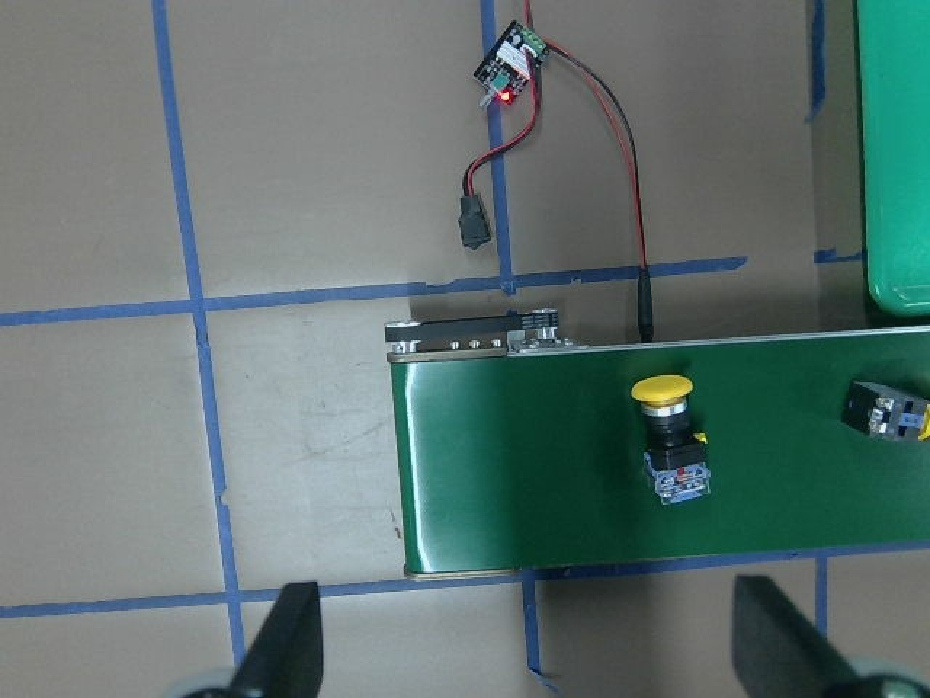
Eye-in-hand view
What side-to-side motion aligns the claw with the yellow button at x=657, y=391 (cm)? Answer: That's 11.0 centimetres right.
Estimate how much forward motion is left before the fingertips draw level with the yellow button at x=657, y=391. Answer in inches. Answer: 11.3 inches along the approach axis.
